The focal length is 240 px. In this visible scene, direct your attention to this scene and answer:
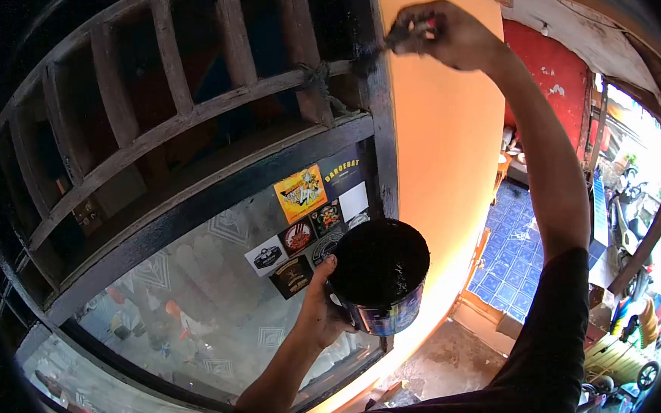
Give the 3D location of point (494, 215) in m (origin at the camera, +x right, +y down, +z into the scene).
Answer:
(1.962, 0.115, 2.308)

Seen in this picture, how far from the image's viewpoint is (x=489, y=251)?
197.9 cm

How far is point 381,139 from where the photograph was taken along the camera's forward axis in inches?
14.09

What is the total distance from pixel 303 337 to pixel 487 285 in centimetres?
213.4

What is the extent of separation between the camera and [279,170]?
294mm

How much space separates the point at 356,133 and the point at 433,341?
5.751 ft

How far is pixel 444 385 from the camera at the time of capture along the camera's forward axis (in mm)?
1202

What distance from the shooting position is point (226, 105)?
210 millimetres

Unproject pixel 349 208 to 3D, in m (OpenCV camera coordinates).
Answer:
(0.034, 0.003, 0.418)

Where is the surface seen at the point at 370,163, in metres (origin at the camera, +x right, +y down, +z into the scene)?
(0.067, -0.073, 0.387)

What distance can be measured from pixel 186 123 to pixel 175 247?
8.87 inches

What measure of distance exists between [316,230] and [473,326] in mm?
1747

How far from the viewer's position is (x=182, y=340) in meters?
1.542

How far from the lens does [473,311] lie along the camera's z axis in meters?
1.352

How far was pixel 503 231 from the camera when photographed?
6.963 feet

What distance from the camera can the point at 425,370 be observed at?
133.9 cm
